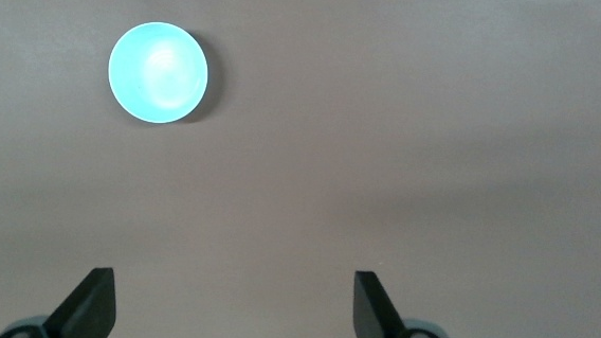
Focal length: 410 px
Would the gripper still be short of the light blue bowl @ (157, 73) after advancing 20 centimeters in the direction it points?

Yes

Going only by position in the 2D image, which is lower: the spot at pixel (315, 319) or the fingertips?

The spot at pixel (315, 319)

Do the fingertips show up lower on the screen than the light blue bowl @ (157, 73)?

Yes

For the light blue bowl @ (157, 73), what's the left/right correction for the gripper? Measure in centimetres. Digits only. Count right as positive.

-12.4

